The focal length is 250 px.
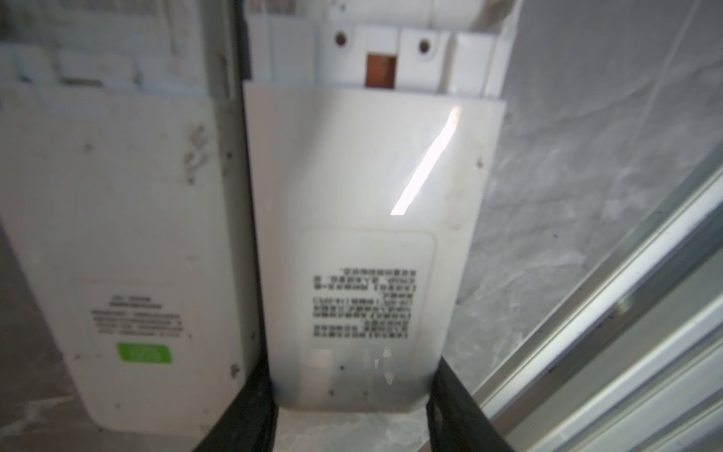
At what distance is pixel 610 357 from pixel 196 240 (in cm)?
16.0

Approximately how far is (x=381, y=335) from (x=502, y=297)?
0.046m

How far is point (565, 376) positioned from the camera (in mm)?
116

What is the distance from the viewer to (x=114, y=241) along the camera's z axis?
0.061m

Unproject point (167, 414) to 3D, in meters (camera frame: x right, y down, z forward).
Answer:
(-0.060, 0.059, 0.082)

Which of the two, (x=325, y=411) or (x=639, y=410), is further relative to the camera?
(x=639, y=410)

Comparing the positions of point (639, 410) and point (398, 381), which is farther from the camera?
point (639, 410)

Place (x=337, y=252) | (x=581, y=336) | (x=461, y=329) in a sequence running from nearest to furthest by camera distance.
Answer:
(x=337, y=252) → (x=461, y=329) → (x=581, y=336)

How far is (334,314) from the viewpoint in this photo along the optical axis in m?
0.065

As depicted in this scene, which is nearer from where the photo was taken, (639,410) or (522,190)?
(522,190)

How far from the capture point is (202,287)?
0.212 ft

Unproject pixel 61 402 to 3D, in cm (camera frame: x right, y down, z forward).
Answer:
(-12.6, 7.3, 10.9)

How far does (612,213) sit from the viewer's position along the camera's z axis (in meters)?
0.074

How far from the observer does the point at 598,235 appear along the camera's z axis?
7.6 cm

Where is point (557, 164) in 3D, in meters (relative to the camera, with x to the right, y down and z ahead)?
(0.056, -0.015, 0.069)

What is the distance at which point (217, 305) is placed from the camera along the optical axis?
67 millimetres

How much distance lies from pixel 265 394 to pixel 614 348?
0.458 ft

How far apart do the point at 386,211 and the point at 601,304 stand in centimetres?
11.6

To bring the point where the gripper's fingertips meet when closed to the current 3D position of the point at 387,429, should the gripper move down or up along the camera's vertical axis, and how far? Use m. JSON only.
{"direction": "down", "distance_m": 0.035}

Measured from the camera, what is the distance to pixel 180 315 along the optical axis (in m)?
0.068

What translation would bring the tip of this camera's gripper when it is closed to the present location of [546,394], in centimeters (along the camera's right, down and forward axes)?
(9.2, 2.6, 2.5)

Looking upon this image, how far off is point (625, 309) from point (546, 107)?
0.099m

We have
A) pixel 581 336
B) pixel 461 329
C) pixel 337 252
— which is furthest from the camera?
pixel 581 336

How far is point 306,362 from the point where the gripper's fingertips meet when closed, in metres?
0.030

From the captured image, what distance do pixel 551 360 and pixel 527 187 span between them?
9.6 cm

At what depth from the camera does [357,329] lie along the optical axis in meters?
0.067

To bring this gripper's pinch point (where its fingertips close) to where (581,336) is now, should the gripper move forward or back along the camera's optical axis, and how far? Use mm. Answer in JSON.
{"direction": "forward", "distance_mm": 20}
